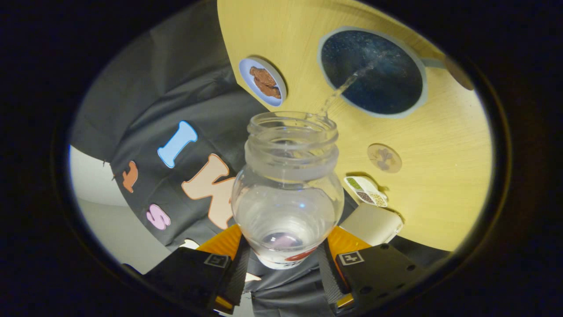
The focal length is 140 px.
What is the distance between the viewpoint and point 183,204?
0.648 meters

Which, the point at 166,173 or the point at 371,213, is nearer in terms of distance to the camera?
the point at 371,213

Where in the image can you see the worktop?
(440, 145)

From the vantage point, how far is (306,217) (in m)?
0.074

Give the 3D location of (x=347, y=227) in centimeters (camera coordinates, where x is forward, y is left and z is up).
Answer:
(43.6, -22.5, -26.2)

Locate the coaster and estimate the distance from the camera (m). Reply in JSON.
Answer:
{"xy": [384, 158], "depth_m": 0.281}

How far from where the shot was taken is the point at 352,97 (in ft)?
0.367

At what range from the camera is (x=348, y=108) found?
0.863ft

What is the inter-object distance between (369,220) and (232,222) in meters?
0.652

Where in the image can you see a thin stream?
[347, 86]

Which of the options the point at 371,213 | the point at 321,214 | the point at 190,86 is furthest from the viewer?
the point at 190,86

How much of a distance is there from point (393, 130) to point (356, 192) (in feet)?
0.944

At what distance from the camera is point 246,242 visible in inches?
3.76

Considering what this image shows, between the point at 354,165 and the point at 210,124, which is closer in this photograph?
the point at 354,165

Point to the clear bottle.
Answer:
(288,193)

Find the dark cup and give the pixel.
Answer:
[373, 71]

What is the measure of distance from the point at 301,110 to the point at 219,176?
536mm

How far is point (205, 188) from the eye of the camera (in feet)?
2.189

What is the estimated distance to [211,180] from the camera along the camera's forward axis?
67.4 centimetres

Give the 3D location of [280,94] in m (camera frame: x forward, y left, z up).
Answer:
(0.370, 0.012, 0.228)

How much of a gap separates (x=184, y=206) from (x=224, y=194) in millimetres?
293

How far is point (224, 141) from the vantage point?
2.246 ft
